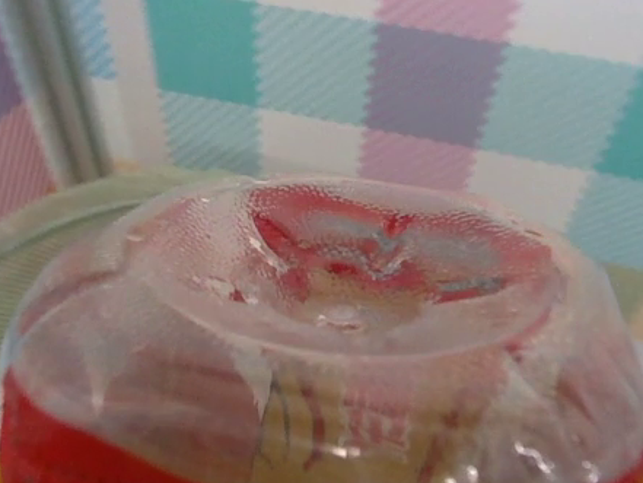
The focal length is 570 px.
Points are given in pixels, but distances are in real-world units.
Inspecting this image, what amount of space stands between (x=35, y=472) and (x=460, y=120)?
39.4 cm

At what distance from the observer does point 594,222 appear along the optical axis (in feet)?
1.485

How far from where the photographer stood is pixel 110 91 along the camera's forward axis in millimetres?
486

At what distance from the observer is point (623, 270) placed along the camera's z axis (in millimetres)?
478

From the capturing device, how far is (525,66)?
379mm

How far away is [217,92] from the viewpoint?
45.9 cm

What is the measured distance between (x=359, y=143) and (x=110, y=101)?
0.222 metres

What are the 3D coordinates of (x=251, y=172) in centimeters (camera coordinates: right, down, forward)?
(-6.2, -6.1, 51.1)

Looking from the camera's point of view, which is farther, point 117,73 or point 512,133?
point 117,73

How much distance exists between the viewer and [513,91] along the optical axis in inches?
15.48

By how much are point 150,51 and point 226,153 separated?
0.344 feet

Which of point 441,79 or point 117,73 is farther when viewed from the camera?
point 117,73

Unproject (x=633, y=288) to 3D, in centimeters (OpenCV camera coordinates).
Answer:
(26.9, 4.0, 48.9)

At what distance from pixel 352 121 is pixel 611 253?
0.789 ft

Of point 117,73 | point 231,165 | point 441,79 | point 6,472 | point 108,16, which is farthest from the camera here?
point 231,165

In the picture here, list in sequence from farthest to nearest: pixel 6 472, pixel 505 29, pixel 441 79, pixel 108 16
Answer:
pixel 108 16, pixel 441 79, pixel 505 29, pixel 6 472

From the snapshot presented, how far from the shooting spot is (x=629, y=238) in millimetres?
455

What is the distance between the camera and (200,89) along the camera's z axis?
0.462 meters

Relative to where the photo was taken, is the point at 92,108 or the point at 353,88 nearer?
the point at 353,88

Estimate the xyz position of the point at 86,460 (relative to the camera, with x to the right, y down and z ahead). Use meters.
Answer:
(-0.029, 0.027, 0.072)

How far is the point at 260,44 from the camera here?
41.9 centimetres

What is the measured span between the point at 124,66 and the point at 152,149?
3.27 inches
